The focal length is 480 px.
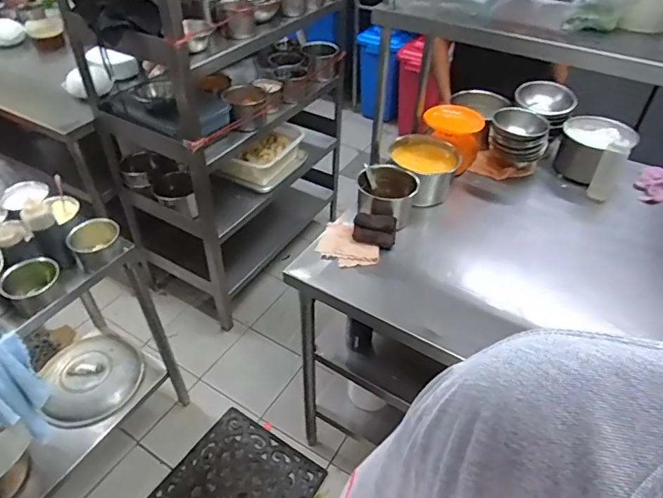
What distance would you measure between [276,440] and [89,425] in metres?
0.611

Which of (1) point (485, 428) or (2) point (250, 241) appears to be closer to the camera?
(1) point (485, 428)

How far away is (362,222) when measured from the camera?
1.147m

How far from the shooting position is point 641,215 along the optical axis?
1242 millimetres

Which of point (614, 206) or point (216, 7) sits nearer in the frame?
point (614, 206)

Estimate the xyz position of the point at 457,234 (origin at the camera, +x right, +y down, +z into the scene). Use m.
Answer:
(0.330, -0.037, 1.256)

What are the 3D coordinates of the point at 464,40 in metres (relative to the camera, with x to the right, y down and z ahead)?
(0.265, -0.414, 0.950)

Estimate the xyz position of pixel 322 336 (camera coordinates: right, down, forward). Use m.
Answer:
(-0.024, 0.245, 1.341)

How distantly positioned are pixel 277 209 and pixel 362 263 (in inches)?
55.55

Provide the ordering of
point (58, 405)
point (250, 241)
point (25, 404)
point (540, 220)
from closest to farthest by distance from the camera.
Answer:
1. point (25, 404)
2. point (540, 220)
3. point (58, 405)
4. point (250, 241)

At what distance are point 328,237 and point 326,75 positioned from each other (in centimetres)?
114.6

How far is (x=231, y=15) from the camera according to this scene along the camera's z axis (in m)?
1.498

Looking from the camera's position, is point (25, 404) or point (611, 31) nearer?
point (611, 31)

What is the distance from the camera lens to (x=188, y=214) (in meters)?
1.757

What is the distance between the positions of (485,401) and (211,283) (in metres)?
1.831

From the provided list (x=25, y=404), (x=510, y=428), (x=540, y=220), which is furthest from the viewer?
(x=540, y=220)

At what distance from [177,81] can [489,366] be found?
1.397 m

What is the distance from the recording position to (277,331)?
6.953 ft

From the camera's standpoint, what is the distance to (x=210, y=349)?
6.623 feet

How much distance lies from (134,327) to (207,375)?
47.6 centimetres

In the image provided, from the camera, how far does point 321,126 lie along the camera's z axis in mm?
2342

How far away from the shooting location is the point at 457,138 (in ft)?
4.414

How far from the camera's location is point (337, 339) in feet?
4.398
